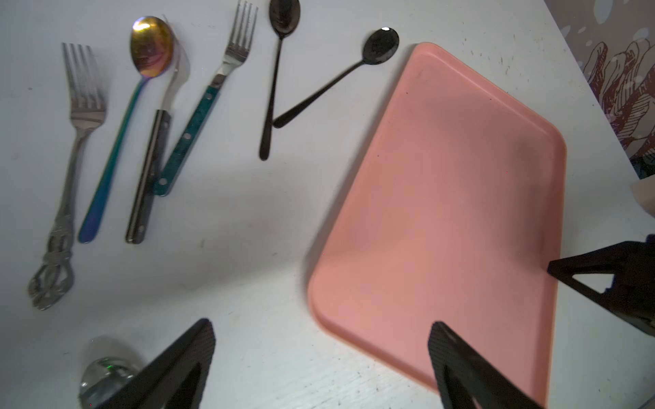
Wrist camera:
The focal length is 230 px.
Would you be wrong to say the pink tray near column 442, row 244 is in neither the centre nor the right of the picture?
Yes.
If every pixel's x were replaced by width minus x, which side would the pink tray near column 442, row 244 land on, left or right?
Left.
